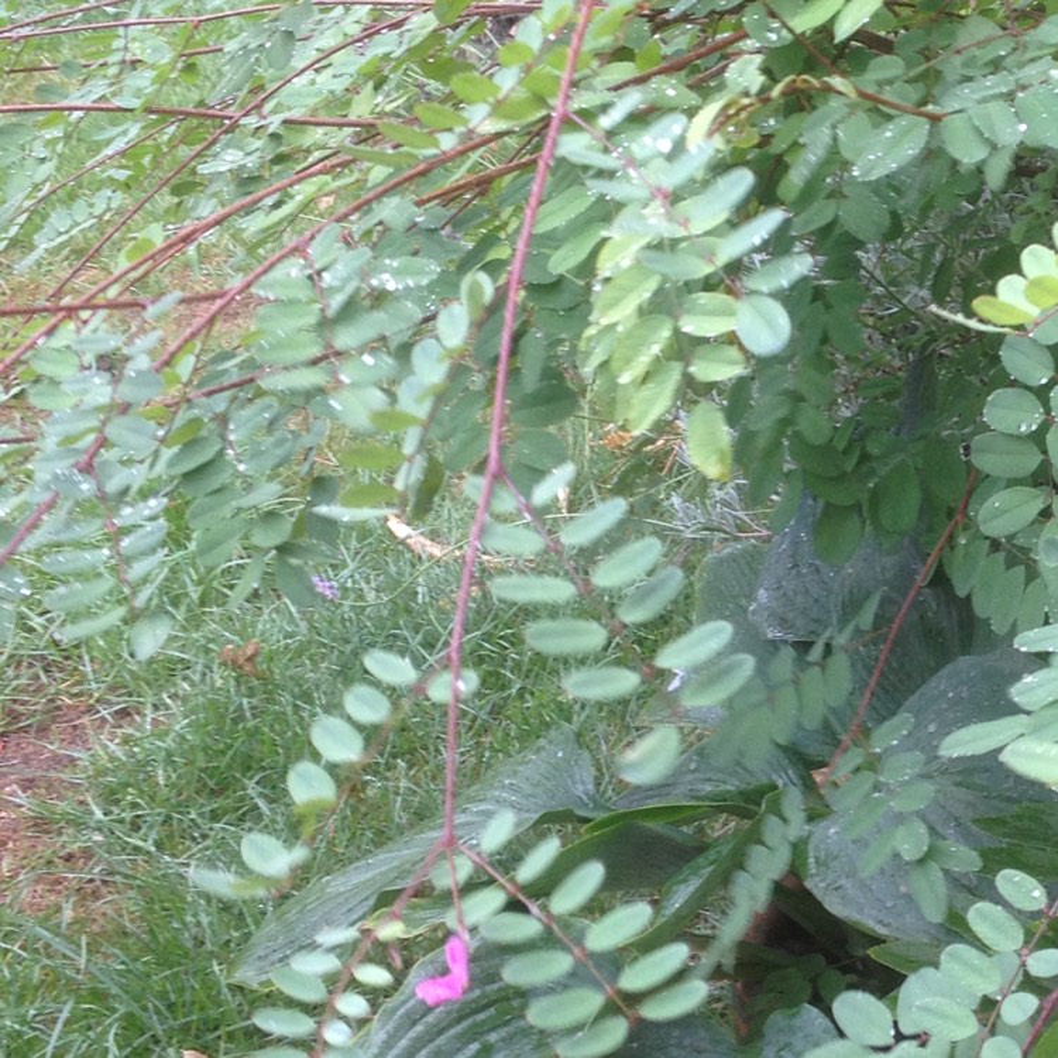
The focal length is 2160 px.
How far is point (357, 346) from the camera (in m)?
0.48
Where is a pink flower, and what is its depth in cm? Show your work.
Position in the image: (449, 979)
Opposite edges: (430, 1006), (466, 943)
Size in pixels = sqrt((466 - 430)^2 + (1006 - 943)^2) = 73 px
Actual size: about 1.3 cm
Distance = focal length * actual size / size in pixels = 2160 * 1.3 / 73 = 38.5 cm
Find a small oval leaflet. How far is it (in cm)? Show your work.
Position in the image: (532, 588)
Opposite edges: (488, 587), (576, 591)
Size in pixels = sqrt((576 - 488)^2 + (591 - 587)^2) = 88 px
Actual size: about 1.7 cm
Distance = focal length * actual size / size in pixels = 2160 * 1.7 / 88 = 41.7 cm
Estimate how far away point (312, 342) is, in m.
0.47
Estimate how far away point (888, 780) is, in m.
0.59
